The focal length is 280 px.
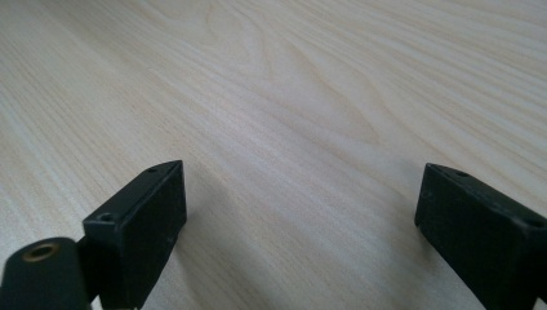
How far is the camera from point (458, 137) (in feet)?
0.387

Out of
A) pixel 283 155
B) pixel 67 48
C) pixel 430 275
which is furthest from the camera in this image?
pixel 67 48

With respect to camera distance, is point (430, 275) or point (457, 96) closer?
point (430, 275)

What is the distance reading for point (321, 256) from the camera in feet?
0.314

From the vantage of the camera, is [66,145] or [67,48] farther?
[67,48]

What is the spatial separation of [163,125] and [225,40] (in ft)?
0.190

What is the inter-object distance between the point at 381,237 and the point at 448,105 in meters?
0.071

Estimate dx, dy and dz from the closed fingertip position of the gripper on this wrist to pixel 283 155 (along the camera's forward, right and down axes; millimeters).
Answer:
(2, -5, -6)

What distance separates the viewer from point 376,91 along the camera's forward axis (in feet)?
0.426

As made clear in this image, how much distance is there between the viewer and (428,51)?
0.143 m

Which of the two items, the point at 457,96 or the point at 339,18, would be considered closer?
the point at 457,96

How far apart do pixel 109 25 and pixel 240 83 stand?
0.085 metres

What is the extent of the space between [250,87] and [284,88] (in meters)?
0.016

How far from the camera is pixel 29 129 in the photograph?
0.120 metres

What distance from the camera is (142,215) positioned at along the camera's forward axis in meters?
0.064

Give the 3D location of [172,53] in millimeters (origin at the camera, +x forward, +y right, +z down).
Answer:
(141, -51, -51)

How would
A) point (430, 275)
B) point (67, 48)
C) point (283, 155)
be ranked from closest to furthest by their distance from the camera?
point (430, 275)
point (283, 155)
point (67, 48)

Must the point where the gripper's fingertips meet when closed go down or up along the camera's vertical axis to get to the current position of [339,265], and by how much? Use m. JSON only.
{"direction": "down", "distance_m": 0.031}

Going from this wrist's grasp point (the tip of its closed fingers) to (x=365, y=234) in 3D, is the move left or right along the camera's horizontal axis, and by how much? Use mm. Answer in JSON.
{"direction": "right", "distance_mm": 24}

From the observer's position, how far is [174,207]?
0.080 metres

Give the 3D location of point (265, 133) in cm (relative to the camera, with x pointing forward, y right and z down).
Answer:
(11.9, -0.3, -0.9)

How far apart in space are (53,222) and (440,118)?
0.160 meters

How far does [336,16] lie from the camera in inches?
6.12

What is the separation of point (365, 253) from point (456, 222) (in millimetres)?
34

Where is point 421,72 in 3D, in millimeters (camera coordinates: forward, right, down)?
(135, 72, -40)

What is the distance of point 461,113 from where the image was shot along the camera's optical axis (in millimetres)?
124

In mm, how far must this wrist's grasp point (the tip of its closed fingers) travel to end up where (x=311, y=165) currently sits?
7
